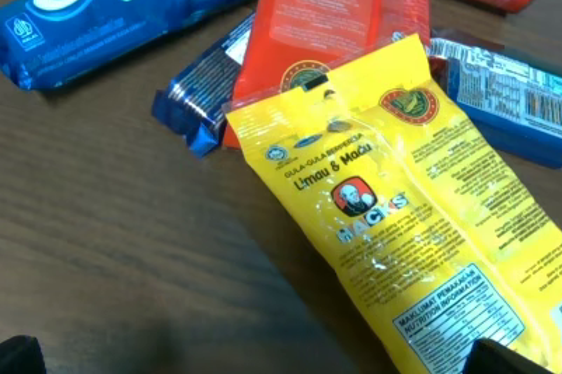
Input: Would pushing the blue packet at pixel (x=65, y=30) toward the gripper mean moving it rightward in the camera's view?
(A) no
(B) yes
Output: B
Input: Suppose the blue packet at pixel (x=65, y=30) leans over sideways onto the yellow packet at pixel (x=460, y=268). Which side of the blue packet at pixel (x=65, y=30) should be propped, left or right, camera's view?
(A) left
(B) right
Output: B
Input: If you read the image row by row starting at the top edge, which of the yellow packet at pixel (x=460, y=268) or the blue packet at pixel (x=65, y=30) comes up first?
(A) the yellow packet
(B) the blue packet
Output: B
